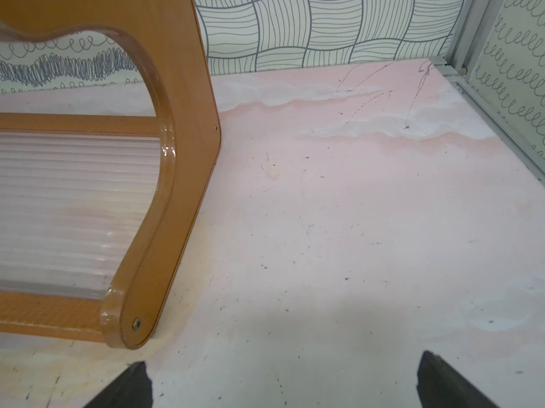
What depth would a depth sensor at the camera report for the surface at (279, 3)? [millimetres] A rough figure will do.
354mm

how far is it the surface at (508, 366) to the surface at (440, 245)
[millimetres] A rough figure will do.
74mm

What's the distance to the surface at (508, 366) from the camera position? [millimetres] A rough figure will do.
142mm

